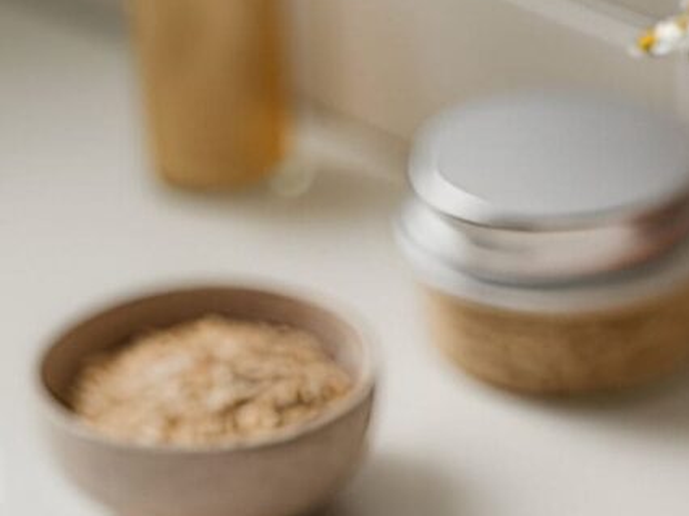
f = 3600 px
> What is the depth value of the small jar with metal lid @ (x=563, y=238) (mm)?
~1003 millimeters
